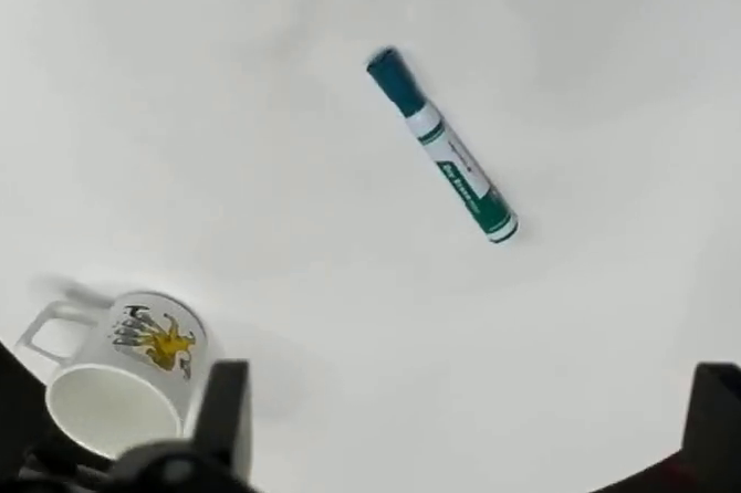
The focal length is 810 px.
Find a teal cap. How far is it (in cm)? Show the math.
Location: (388, 71)
Opposite edges: (376, 53), (421, 109)
Span in the image = √((421 − 376)² + (109 − 53)²) = 72 px
Real span ≈ 3.9 cm
Depth = focal length × real span / span in the image = 810 × 3.9 / 72 = 43.9 cm
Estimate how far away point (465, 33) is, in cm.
43.0
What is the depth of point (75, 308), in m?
0.605
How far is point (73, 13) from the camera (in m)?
0.461
